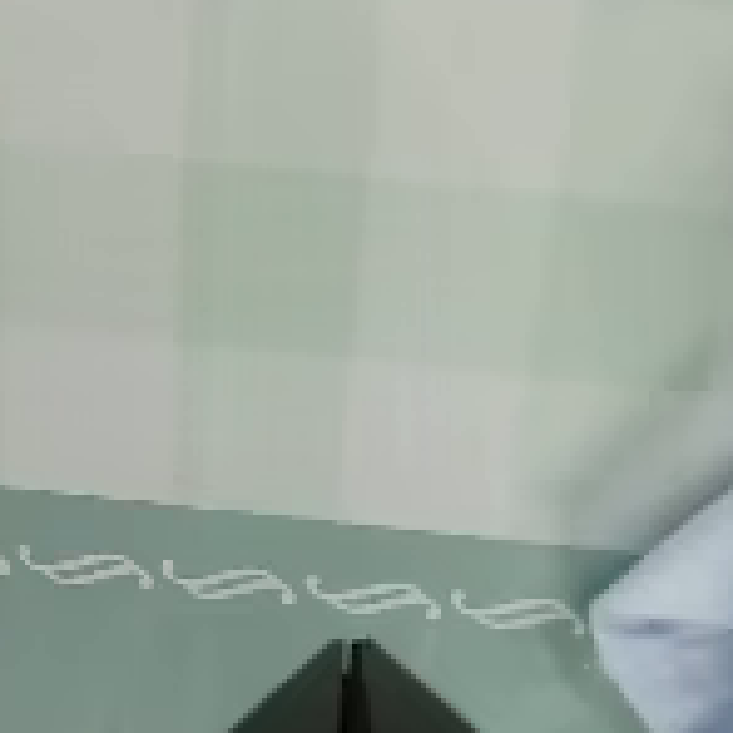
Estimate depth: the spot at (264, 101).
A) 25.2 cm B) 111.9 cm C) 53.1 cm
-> A) 25.2 cm
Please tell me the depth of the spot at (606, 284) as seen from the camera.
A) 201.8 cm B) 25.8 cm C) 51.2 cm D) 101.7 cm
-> B) 25.8 cm
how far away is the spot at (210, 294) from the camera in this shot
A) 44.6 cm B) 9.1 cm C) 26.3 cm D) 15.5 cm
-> C) 26.3 cm
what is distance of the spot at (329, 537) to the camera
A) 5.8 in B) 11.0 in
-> B) 11.0 in
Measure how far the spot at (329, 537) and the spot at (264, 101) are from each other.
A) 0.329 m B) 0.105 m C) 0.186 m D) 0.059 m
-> B) 0.105 m
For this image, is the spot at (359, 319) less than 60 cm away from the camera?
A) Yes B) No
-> A) Yes
